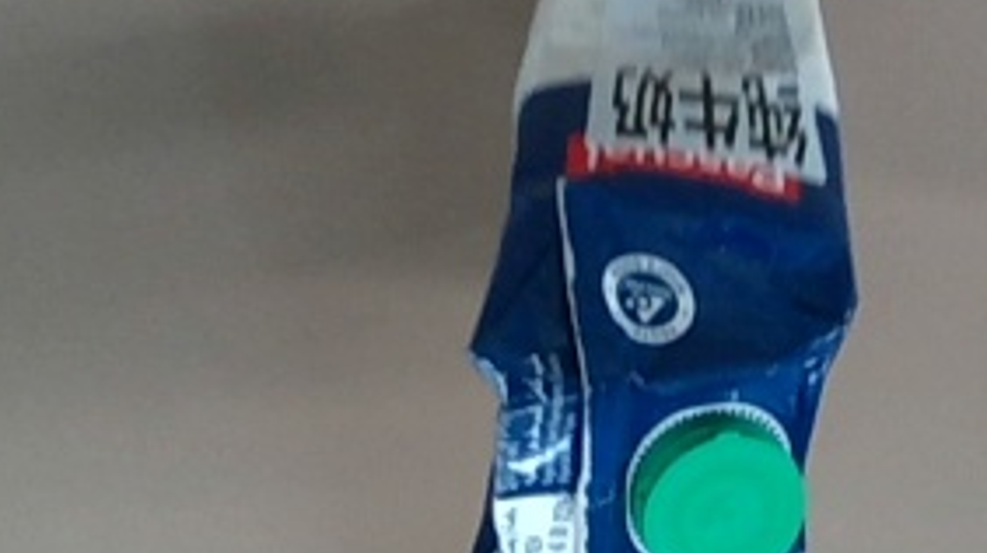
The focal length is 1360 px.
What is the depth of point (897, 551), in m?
0.51
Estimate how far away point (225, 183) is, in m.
0.44
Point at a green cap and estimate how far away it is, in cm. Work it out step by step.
Location: (719, 502)
Opposite edges: (631, 511), (803, 511)
Size in the image = 803 - 631 = 172 px
True size ≈ 3.0 cm
Depth = focal length × true size / size in the image = 1360 × 3.0 / 172 = 23.7 cm
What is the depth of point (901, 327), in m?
0.46
